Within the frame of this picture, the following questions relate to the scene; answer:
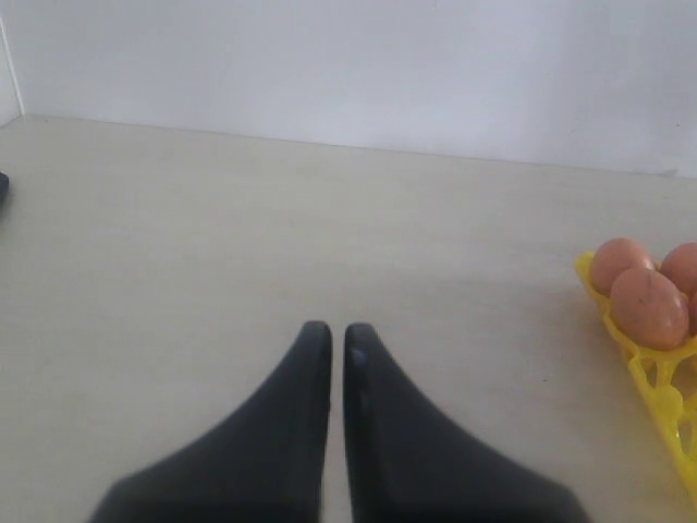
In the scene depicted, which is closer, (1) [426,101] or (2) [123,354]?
(2) [123,354]

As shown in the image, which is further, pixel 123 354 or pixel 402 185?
pixel 402 185

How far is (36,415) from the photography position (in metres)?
0.327

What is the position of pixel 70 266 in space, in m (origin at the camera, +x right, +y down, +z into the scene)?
(-0.228, 0.024, 0.447)

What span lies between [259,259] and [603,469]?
294 mm

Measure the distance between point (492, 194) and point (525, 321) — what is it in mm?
216

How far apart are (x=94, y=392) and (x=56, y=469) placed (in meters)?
0.052

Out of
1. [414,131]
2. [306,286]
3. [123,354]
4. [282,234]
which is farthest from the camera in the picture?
[414,131]

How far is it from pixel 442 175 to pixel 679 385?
337mm

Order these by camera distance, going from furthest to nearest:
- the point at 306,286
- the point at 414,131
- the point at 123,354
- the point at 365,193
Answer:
the point at 414,131 > the point at 365,193 > the point at 306,286 > the point at 123,354

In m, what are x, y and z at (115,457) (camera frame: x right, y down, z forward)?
(-0.130, 0.124, 0.306)

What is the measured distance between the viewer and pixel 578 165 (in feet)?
2.195

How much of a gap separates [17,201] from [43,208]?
33 mm

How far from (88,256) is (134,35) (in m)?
0.317

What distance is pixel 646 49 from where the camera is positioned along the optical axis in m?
0.585

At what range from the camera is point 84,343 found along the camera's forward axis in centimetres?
37.6

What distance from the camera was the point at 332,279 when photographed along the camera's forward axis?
0.448 m

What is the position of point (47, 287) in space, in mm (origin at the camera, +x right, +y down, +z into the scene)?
(-234, 39, 424)

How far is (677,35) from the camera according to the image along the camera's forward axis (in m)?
0.573

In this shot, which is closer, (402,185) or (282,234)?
(282,234)

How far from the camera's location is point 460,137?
667 millimetres

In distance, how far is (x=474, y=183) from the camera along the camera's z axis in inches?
24.22

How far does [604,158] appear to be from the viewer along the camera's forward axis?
2.166 feet
